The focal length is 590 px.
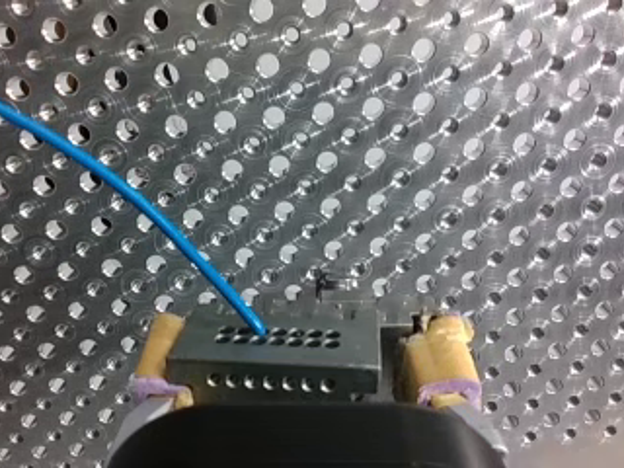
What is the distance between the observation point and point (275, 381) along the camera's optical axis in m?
0.147

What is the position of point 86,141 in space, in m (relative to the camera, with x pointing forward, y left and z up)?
(0.241, 0.093, 0.038)

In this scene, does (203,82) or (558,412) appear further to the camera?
(558,412)

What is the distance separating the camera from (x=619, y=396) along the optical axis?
290 mm

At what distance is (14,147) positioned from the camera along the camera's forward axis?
242 mm

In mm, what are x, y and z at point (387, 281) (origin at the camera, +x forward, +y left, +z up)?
(265, -34, -22)

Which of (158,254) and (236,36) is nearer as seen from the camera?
(236,36)

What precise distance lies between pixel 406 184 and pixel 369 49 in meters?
0.057

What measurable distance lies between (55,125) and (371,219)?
5.35 inches

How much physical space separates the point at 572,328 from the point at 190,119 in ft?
0.643

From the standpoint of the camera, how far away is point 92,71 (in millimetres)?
231

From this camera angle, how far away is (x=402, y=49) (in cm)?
23.0

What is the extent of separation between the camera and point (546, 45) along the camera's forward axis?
0.229 metres

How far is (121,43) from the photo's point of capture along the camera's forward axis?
0.747ft

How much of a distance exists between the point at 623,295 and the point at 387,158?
12.7 cm

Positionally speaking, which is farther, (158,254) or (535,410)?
(535,410)

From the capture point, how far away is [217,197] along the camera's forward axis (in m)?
0.250

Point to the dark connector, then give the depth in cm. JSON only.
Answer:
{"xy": [275, 357], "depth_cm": 14.6}
